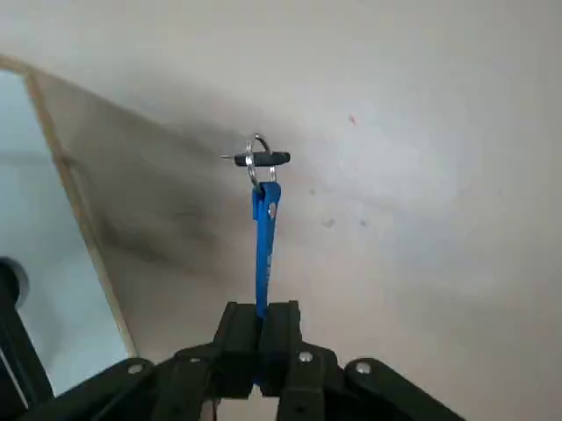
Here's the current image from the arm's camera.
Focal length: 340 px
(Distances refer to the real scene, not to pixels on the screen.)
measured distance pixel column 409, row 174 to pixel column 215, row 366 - 0.283m
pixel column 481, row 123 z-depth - 0.321m
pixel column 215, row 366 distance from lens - 0.103m
